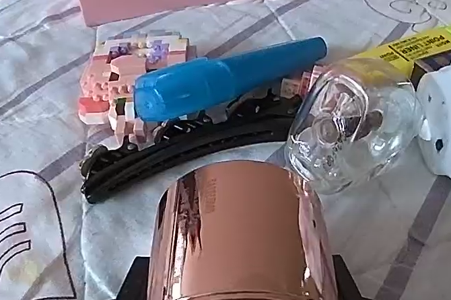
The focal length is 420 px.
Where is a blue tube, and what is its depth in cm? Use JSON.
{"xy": [223, 75], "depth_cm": 14.4}
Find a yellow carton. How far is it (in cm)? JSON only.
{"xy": [439, 48], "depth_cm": 18.8}
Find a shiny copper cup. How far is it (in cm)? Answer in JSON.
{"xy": [244, 270], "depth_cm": 7.7}
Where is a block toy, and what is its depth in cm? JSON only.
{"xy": [122, 68], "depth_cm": 16.3}
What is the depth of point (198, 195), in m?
0.090
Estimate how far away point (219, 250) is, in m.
0.080
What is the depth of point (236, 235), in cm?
8.3
